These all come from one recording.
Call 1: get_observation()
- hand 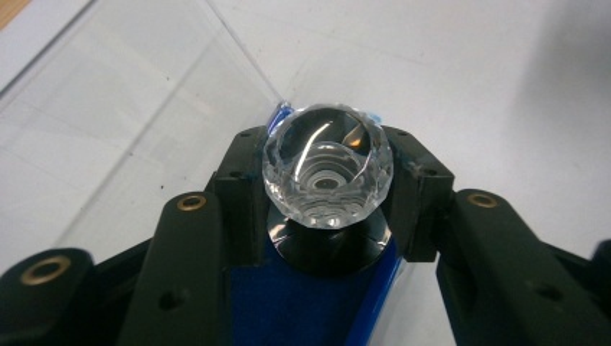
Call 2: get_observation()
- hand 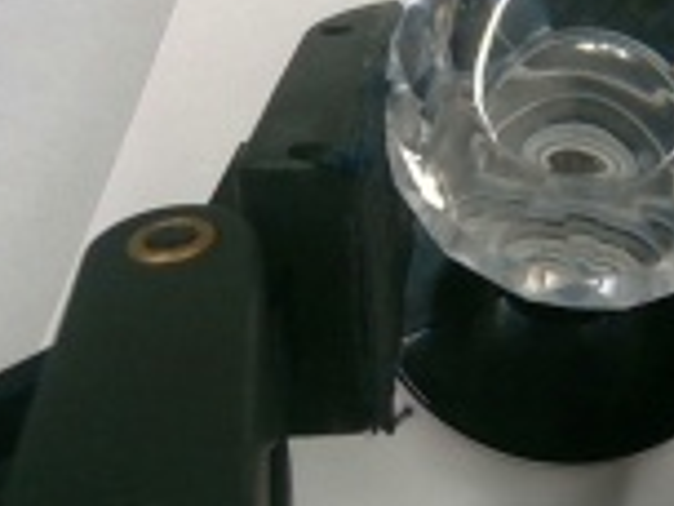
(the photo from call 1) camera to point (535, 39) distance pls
It's about 7.2 inches away.
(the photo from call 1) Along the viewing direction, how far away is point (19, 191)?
Maybe 6.9 inches.
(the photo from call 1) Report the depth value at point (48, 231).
Approximately 6.5 inches.
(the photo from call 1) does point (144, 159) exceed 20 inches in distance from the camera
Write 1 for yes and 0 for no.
0
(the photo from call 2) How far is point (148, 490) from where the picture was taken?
It's 2.3 inches away.
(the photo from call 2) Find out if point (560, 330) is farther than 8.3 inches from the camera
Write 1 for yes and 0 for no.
0
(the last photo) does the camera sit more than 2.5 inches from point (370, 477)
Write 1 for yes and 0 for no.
1
